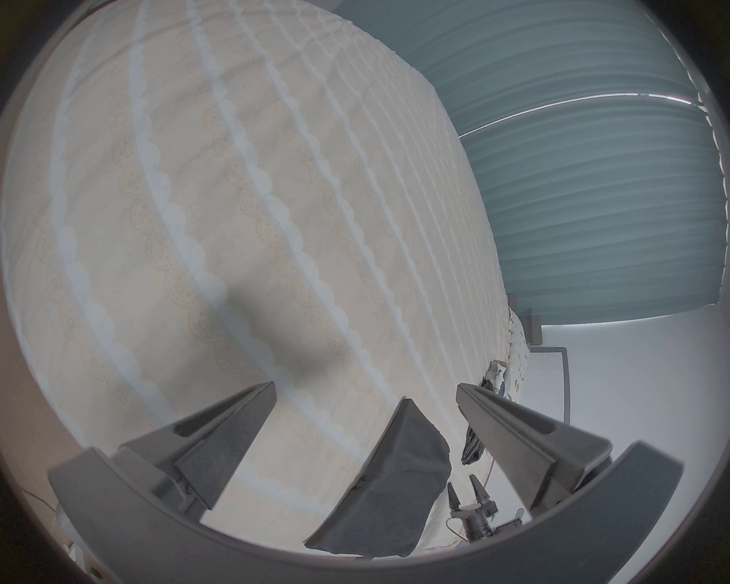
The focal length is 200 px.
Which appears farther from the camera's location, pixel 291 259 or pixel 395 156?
pixel 395 156

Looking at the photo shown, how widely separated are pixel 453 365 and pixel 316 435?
33.2cm

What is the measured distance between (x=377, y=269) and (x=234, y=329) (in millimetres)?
164

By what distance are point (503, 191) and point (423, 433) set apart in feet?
5.034

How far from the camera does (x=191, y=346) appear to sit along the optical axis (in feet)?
0.325

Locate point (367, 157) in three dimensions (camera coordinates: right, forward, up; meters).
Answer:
(0.004, 0.240, 0.185)

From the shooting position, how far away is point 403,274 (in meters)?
0.273

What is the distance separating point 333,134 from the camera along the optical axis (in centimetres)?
19.9

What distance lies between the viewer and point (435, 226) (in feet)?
1.227

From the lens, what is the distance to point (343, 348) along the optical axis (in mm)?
188

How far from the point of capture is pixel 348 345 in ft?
0.636

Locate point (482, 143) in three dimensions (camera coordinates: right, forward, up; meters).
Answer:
(0.790, 0.999, 0.996)

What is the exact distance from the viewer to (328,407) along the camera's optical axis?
0.168 m

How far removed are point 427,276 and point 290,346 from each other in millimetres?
248

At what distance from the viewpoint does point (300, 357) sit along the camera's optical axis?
15.5cm

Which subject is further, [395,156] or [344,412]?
[395,156]

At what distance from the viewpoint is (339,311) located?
18.9 cm

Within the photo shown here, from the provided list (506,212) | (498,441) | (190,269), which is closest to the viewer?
(498,441)

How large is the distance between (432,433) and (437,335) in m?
0.168

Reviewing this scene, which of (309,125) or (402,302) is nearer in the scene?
(309,125)

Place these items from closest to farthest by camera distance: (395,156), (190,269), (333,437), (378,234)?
(190,269) < (333,437) < (378,234) < (395,156)

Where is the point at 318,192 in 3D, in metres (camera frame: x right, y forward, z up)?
(-0.045, 0.181, 0.099)
